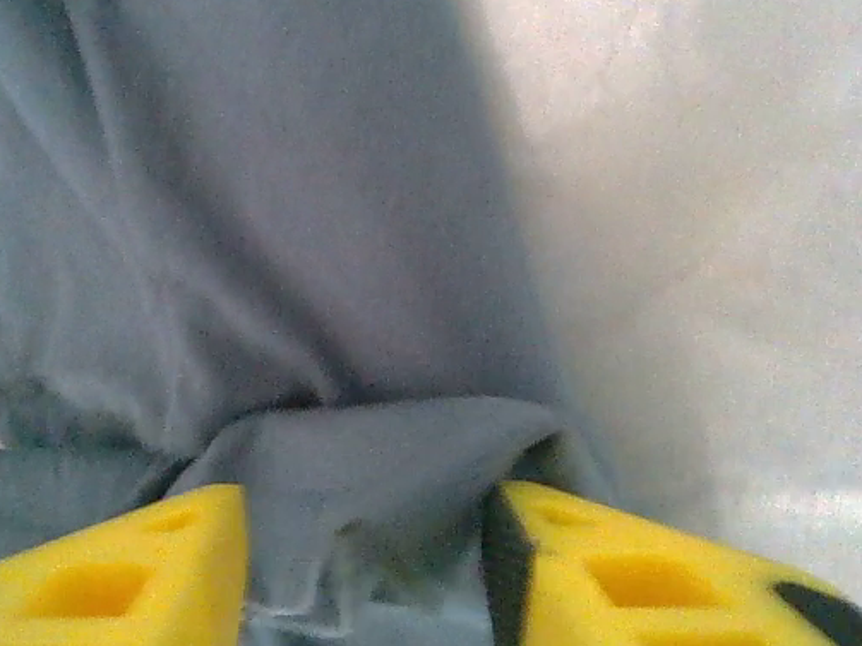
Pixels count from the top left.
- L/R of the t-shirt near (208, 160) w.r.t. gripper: Left.
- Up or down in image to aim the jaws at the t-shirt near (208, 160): Up.
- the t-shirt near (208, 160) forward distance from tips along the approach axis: 81 millimetres.
